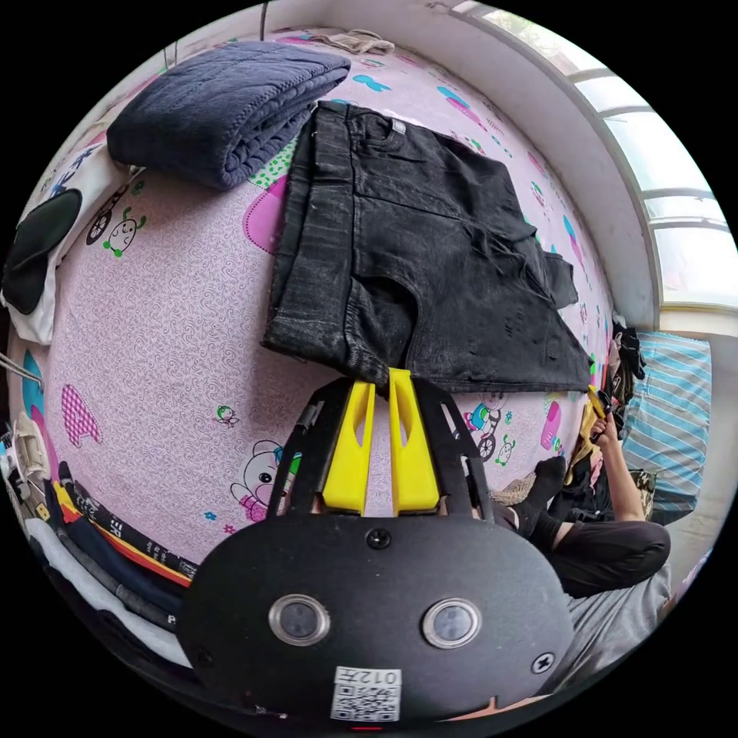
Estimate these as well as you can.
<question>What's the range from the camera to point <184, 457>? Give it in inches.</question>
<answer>6.5</answer>
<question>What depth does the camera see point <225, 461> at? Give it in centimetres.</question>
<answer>18.4</answer>
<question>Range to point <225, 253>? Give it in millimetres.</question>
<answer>169</answer>
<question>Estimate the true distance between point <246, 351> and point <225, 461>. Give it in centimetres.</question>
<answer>11.7</answer>
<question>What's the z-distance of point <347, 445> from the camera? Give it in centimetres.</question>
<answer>7.9</answer>
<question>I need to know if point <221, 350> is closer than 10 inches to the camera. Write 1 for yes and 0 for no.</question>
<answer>1</answer>
